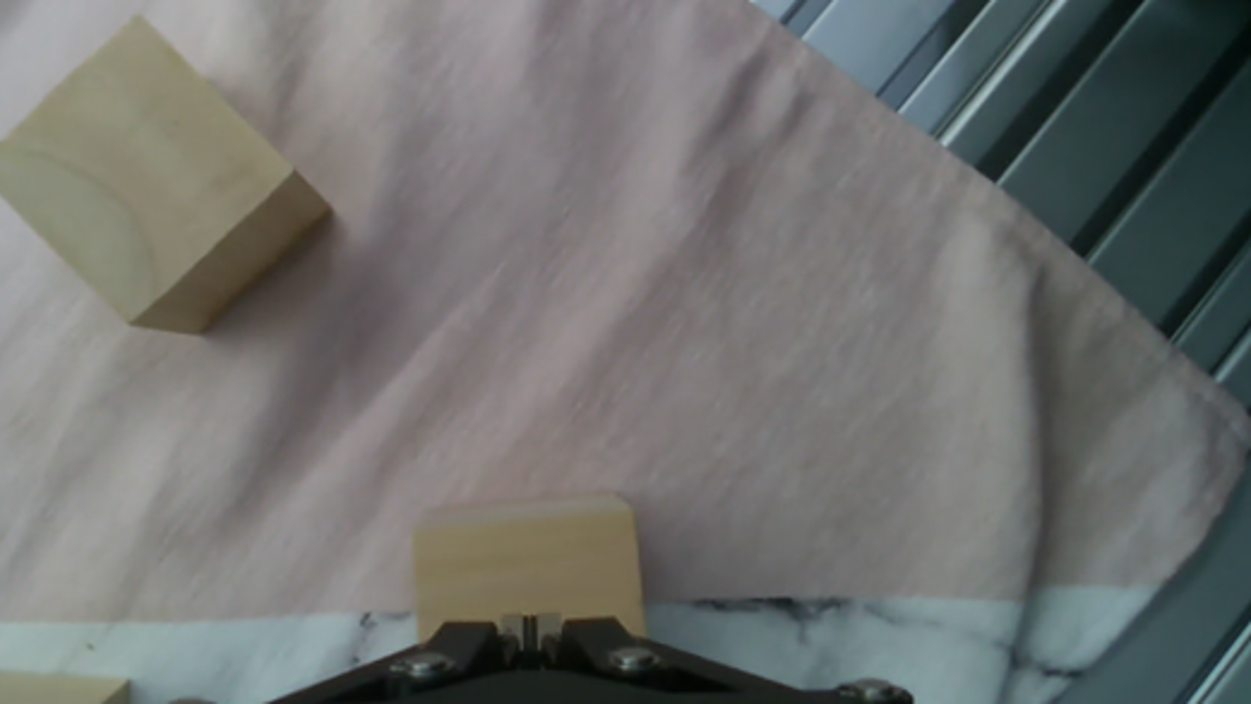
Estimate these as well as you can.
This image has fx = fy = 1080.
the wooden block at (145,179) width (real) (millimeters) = 73
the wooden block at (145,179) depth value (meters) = 0.286
